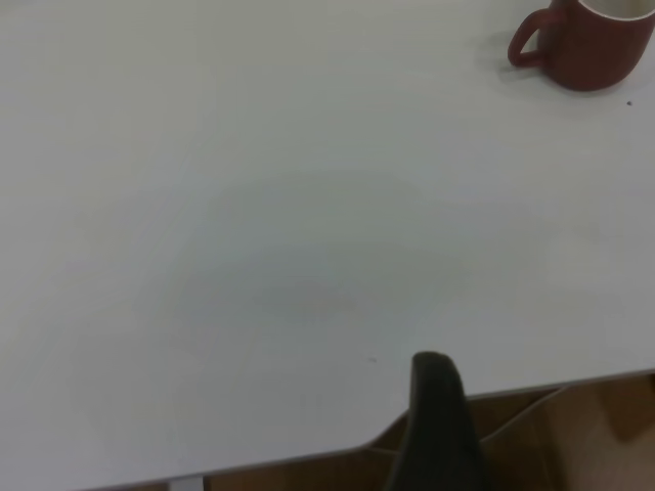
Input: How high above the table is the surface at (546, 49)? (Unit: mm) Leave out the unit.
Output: 27
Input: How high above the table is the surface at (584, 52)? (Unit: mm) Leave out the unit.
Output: 51
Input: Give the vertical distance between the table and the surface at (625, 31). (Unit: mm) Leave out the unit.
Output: 81
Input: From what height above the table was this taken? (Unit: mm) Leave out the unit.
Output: 463
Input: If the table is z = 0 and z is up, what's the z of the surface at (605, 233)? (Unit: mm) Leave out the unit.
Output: 0
